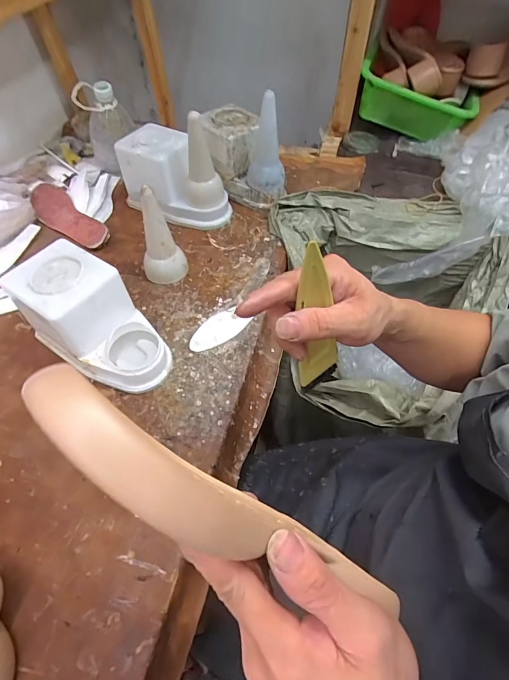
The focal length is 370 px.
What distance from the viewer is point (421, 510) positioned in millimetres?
332

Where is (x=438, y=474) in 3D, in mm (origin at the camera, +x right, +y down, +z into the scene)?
(171, 126, 341)

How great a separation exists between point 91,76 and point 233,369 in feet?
3.072

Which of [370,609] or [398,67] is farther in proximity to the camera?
[398,67]

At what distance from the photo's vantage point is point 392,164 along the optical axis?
0.773m

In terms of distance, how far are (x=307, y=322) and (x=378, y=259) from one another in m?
0.507

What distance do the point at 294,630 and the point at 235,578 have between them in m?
0.035

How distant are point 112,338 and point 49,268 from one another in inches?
4.41

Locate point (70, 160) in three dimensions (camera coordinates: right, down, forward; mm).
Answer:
(-401, -391, 801)

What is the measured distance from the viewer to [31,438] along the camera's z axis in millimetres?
443

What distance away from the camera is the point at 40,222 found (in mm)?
677

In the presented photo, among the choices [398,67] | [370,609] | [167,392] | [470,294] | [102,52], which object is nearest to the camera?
[370,609]

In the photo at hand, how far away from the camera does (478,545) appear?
9.96 inches

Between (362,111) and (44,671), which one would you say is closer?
(44,671)

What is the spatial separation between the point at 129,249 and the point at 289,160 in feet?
1.338

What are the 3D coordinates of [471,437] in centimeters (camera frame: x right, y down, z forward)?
(17.5, 7.9, 29.5)

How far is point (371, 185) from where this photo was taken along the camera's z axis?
2.384 feet

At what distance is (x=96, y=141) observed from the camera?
744 mm

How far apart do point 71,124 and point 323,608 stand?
3.375 ft

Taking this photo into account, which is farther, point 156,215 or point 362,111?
point 362,111

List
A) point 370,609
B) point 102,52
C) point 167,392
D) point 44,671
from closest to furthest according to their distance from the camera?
point 370,609 < point 44,671 < point 167,392 < point 102,52

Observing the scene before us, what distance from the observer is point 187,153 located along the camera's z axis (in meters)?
0.607

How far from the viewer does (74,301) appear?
0.418 metres
